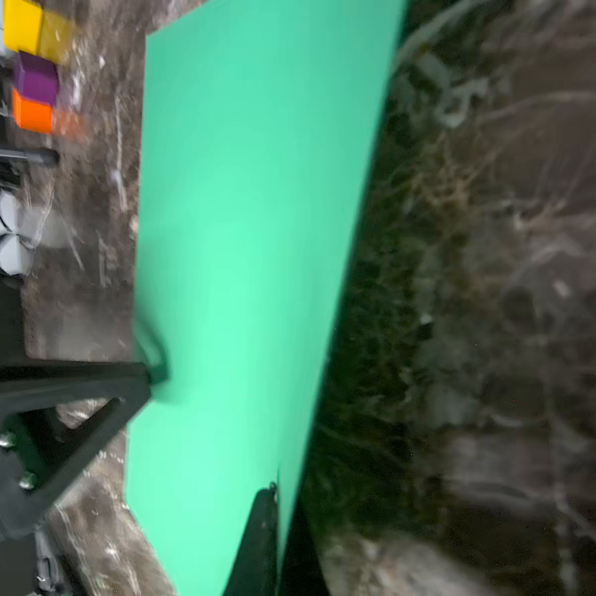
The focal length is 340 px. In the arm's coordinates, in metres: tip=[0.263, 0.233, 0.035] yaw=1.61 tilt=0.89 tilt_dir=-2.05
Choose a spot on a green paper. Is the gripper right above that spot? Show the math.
Green paper: at (265, 77)
Spot straight below the gripper: (329, 463)
Offset right in the image: about -0.020 m
Offset up in the image: about 0.120 m
Image right, in the arm's axes = (cos(yaw), sin(yaw)) = (cos(1.61), sin(1.61)) = (-0.039, 0.999)
Image up, in the arm's axes = (-sin(yaw), cos(yaw)) = (-0.999, -0.039)
Move = offset right * image right + offset up * image up = -0.020 * (-0.039, 0.999) + 0.120 * (-0.999, -0.039) = (-0.119, -0.025) m
New position = tip + move = (0.263, 0.233) + (-0.119, -0.025) = (0.144, 0.208) m
Length of the move = sqrt((-0.119)^2 + (-0.025)^2) = 0.122 m
Lined up (within 0.02 m)? 0.122 >= 0.02, so no
